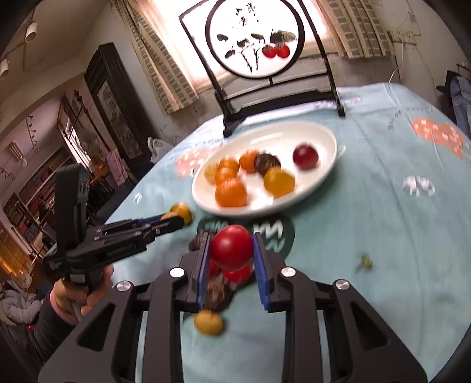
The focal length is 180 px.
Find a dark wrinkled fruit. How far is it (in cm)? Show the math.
Location: (265, 161)
Edge pixels: (255, 168), (276, 156)
Span in pixels = √((276 − 255)² + (168 − 156)²) = 24 px
True span ≈ 3.7 cm
Distance = focal length × true span / span in pixels = 180 × 3.7 / 24 = 27.8 cm
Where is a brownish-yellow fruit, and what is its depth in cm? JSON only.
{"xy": [208, 322], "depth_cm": 13.4}
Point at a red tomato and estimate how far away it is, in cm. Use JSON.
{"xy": [231, 246], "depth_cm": 10.6}
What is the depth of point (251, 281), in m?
0.17
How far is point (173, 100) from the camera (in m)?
1.08
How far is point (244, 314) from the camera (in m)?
0.15
